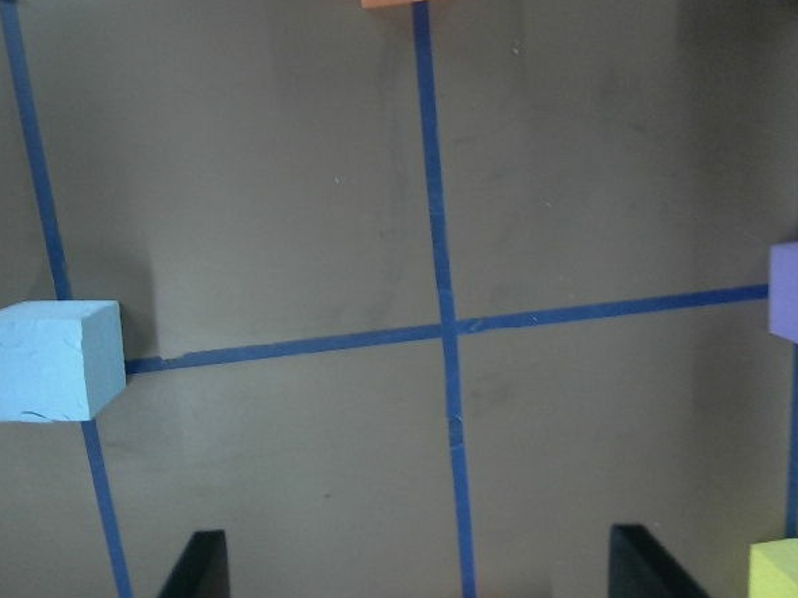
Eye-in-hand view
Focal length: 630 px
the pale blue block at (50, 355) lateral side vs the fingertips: Left.
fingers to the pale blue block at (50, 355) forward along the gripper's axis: 8in.
